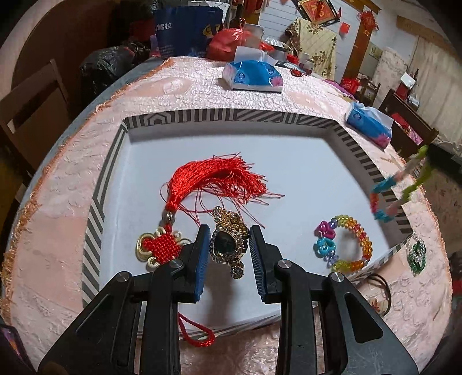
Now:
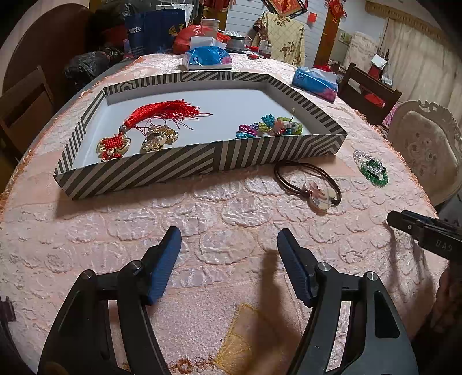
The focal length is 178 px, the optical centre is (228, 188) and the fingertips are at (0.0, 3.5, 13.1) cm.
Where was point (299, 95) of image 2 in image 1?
[367, 158]
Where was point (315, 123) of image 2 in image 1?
[380, 201]
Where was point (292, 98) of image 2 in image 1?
[358, 158]
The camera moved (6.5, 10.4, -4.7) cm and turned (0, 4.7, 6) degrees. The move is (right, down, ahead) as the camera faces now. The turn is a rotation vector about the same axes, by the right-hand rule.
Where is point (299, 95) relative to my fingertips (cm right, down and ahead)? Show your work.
Same point in image 1: (367, 158)
Lens distortion: too large to triangulate
Depth: about 25.9 cm
Right of the camera: about 12.1 cm
Down from the camera: about -16.0 cm
From the fingertips = (right, down, depth) - fingertips = (12.1, -16.0, 25.9) - (0.0, 3.5, 13.1) = (12.1, -19.5, 12.8) cm
Between the fingers? no
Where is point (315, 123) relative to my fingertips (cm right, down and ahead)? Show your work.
Same point in image 1: (380, 201)
Lens distortion: too large to triangulate
Depth: about 23.7 cm
Right of the camera: about 13.3 cm
Down from the camera: about -10.1 cm
From the fingertips = (right, down, depth) - fingertips = (13.3, -10.1, 23.7) - (0.0, 3.5, 13.1) = (13.3, -13.6, 10.6) cm
Between the fingers? no
